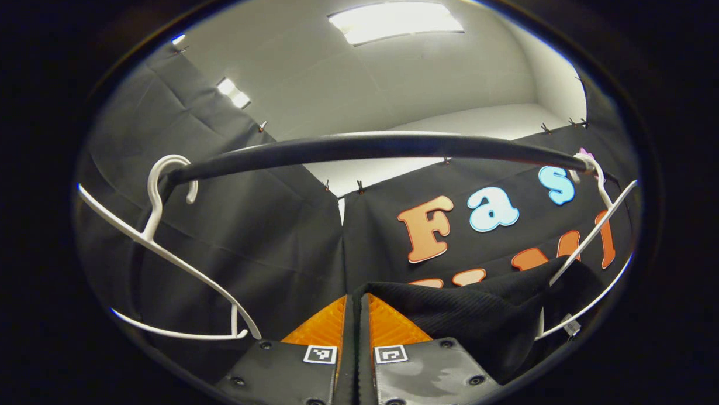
Find the depth of the spot at pixel (297, 234). A rough figure will do. Answer: 0.72 m
Find the distance between the black clothes rail at (363, 146) and the camera. A rough figure will do. Answer: 0.10 m
Has the spot at pixel (220, 115) got more than 0.3 m of space between it and the camera? Answer yes or no. Answer: yes
What's the camera's distance to the spot at pixel (398, 318)? A rough figure will do. Answer: 0.09 m
What's the camera depth reading for the spot at pixel (486, 177)? A rough figure will do. Answer: 0.71 m
